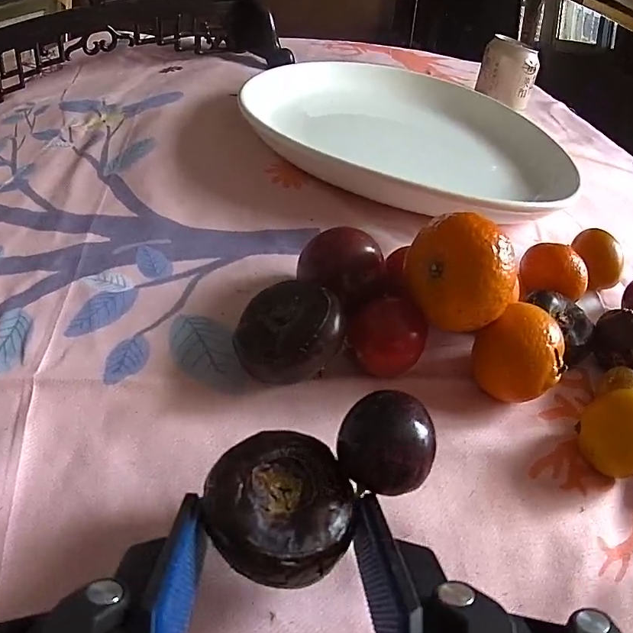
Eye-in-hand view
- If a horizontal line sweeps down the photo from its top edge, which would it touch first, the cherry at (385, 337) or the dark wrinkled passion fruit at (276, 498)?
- the cherry
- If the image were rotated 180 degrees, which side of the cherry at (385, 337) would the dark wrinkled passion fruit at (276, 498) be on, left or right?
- right
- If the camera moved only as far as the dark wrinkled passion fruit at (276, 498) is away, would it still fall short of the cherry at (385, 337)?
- yes
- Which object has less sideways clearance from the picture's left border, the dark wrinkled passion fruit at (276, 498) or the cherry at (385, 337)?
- the dark wrinkled passion fruit
